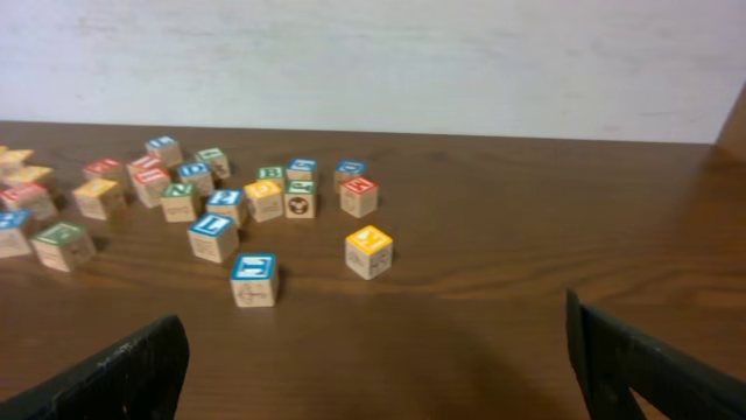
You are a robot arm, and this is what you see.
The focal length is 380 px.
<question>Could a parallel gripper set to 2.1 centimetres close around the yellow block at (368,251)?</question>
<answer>no</answer>
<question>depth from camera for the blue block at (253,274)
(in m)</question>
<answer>0.291</answer>
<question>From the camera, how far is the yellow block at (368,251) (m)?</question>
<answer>0.320</answer>
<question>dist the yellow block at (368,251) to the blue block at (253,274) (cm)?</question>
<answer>9.5</answer>
